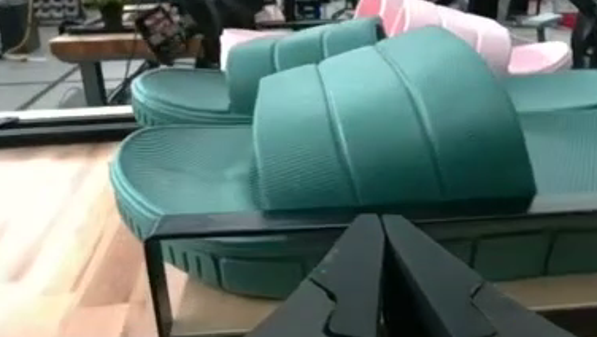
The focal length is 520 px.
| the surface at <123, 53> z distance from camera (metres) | 1.681 |
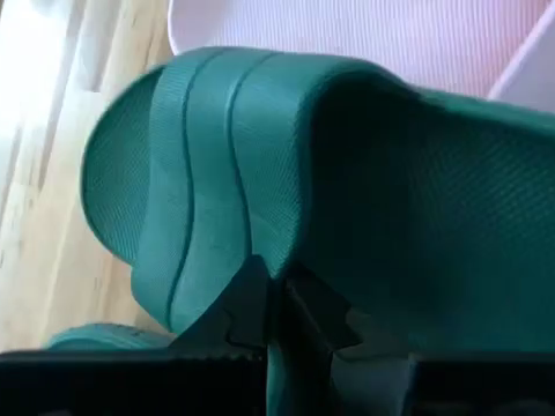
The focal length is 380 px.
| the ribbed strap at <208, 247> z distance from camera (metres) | 0.115 |
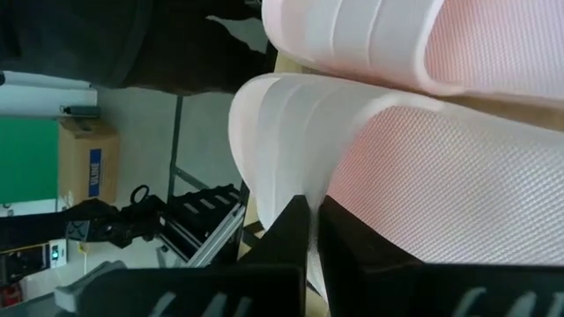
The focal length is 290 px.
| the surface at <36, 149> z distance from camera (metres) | 2.046 |
